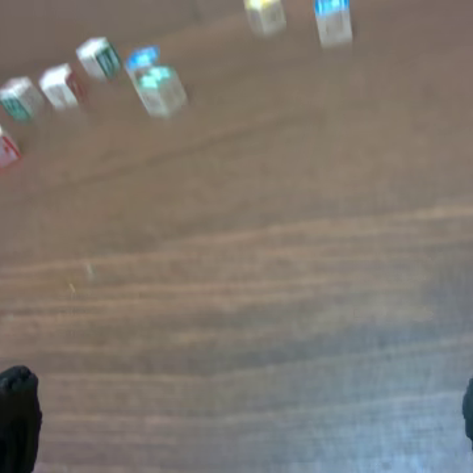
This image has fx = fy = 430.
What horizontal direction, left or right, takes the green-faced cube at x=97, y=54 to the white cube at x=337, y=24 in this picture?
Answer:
Right.
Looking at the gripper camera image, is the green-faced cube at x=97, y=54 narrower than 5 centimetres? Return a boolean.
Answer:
True
